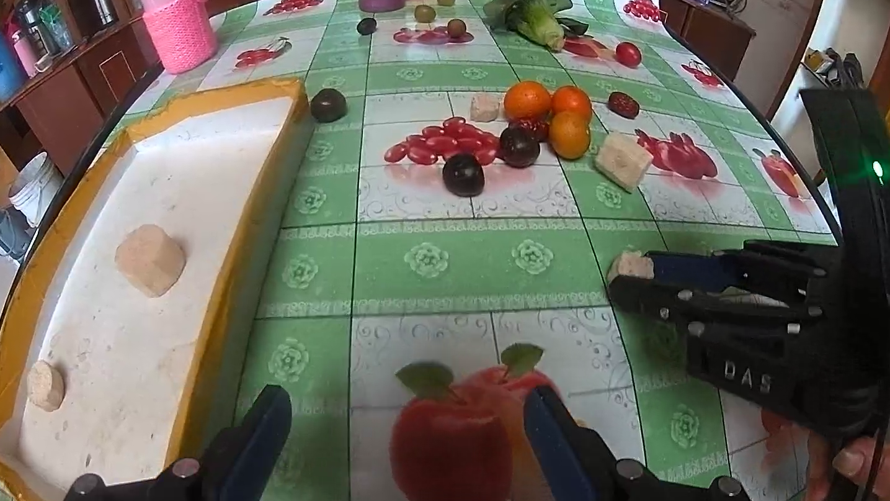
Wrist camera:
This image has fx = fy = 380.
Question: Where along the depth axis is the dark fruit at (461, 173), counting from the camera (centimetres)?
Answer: 21 centimetres

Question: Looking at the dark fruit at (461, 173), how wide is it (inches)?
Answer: 1 inch

